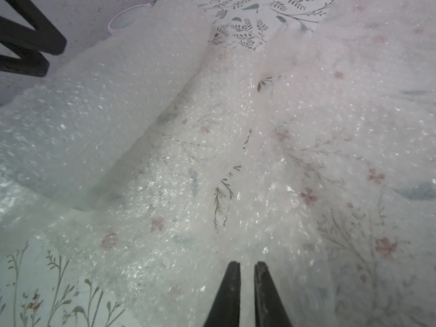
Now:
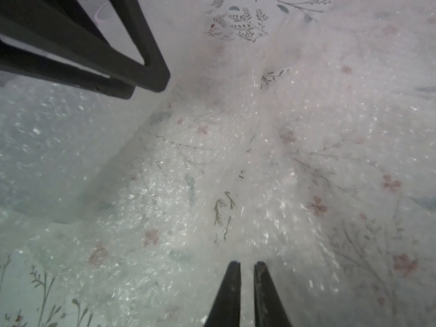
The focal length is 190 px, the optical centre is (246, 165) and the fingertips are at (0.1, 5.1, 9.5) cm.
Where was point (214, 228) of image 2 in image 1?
[214, 215]
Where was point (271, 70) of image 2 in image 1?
[269, 76]
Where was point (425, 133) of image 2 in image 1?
[406, 131]
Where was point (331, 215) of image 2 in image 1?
[321, 204]
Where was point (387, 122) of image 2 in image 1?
[373, 121]
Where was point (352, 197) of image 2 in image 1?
[340, 188]
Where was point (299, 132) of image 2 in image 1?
[293, 129]
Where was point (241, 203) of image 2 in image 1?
[239, 194]
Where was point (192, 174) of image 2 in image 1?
[195, 168]
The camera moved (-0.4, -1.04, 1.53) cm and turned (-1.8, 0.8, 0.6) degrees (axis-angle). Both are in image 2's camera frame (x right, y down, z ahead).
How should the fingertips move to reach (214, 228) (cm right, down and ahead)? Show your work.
Match in image 1: (214, 215)
Lens distortion: small
Without the rotation = (214, 215) rotated by (1.8, -0.8, -0.6) degrees = (212, 209)
Parallax in y = 209 - 228 = -19 px
Pixels from centre = 209 - 165 = 44 px
Depth = (focal length * move down - pixels from centre * move ahead) / parallax = (190 * (-1.04) - 44 * 1.53) / (-19) = (-197.6 - 67.32) / (-19) = -264.92 / (-19) = 13.9 cm
Right of the camera: about -2.4 cm
Down from the camera: about 4.3 cm
From the fingertips = (right, down, depth) - fingertips = (-2.4, 4.3, 13.9) - (0.1, 5.1, 9.5) = (-2.5, -0.8, 4.4) cm
Would the fingertips close on that exact spot? no
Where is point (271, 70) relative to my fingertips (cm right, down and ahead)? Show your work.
Match in image 1: (269, 76)
Lens distortion: small
Without the rotation = (269, 76) rotated by (1.8, -0.8, -0.6) degrees = (266, 69)
Parallax in x = 266 - 271 = -5 px, too small to triangulate
Depth by eye: about 21.9 cm
Right of the camera: about 2.8 cm
Down from the camera: about -10.2 cm
From the fingertips = (right, down, depth) - fingertips = (2.8, -10.2, 21.9) - (0.1, 5.1, 9.5) = (2.7, -15.3, 12.4) cm
Would the fingertips close on that exact spot? no
